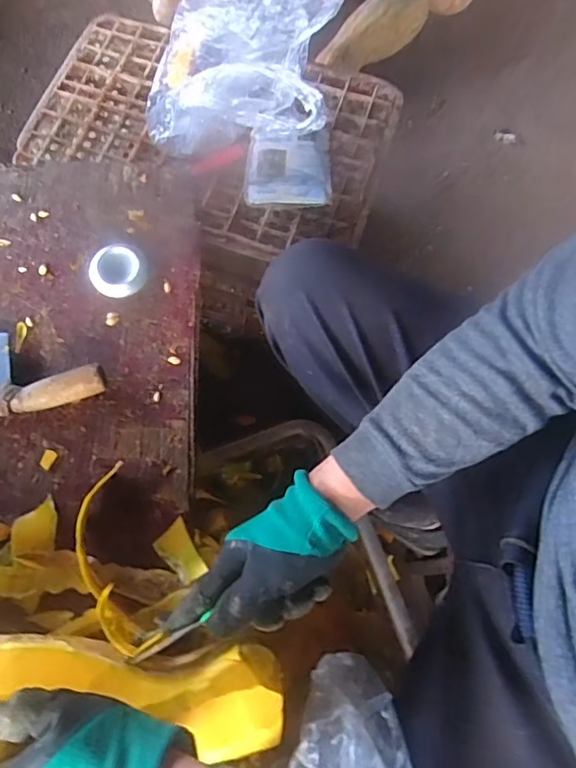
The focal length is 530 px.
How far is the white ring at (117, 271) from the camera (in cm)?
59.1
